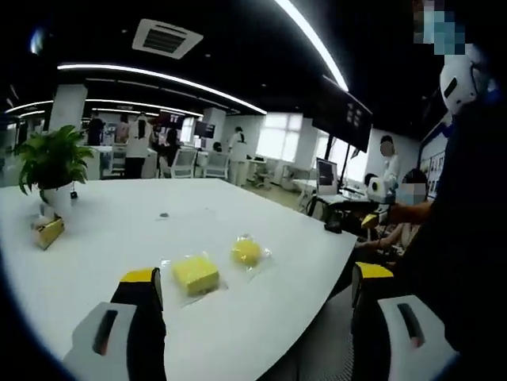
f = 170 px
Range to the rounder block at x=246, y=251? I need it in mm. Just the number.
433
is the rounder block at x=246, y=251 thinner than 60 millimeters across
True or false?
false
For the log: distance between the square block at x=195, y=274 and the rounder block at x=246, y=251? I need it in mm. Just the number.
169
Which of the two, the square block at x=195, y=274 or the white table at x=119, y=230, is further from the camera?
white table
